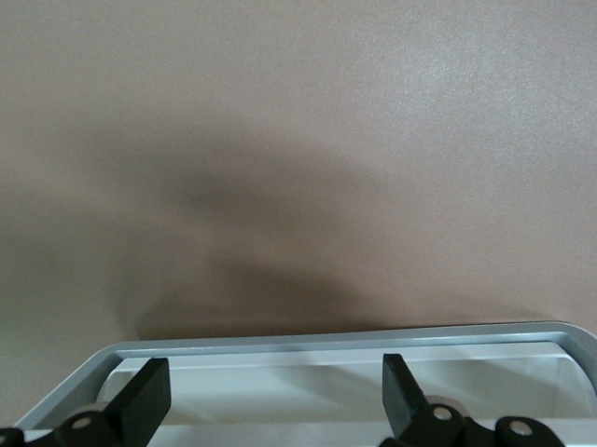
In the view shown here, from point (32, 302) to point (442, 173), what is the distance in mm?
270

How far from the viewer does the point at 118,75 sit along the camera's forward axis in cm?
18.9

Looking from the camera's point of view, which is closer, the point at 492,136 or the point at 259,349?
the point at 492,136

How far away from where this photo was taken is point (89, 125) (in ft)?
0.653

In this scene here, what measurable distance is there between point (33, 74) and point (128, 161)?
0.221 ft

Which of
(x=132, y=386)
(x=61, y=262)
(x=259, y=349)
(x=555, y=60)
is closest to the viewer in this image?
(x=132, y=386)

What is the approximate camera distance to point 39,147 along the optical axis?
207 millimetres

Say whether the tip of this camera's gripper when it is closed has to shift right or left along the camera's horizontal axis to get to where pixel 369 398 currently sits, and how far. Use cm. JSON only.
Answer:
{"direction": "right", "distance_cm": 4.7}

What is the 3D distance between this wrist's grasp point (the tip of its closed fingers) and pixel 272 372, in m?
0.036

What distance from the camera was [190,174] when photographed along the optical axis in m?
0.200

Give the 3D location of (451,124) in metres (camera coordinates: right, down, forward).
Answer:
(0.073, -0.050, 0.175)

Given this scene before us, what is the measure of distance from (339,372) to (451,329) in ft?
0.217

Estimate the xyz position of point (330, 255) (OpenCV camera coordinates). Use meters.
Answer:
(0.016, 0.016, 0.202)

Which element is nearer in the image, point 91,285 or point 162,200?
point 162,200

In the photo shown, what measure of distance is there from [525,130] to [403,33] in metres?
0.074

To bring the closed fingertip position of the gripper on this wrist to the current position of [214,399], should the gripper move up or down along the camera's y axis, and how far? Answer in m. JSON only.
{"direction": "down", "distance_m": 0.037}

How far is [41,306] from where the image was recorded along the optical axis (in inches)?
9.45

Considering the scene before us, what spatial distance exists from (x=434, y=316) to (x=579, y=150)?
10.9 centimetres

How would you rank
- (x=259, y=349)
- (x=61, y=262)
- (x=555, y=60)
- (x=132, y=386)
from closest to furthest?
(x=132, y=386)
(x=555, y=60)
(x=259, y=349)
(x=61, y=262)

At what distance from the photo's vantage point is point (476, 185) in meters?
0.181

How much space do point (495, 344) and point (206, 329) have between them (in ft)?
0.544

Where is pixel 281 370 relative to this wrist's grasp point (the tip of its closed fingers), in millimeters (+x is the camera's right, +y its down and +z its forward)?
(-1, 15, 30)

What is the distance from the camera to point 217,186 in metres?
0.200

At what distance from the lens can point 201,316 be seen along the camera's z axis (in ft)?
0.738

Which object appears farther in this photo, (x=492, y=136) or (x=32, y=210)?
(x=32, y=210)

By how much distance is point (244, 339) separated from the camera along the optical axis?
8.38 inches

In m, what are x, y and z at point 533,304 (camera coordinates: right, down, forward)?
(0.126, 0.042, 0.194)
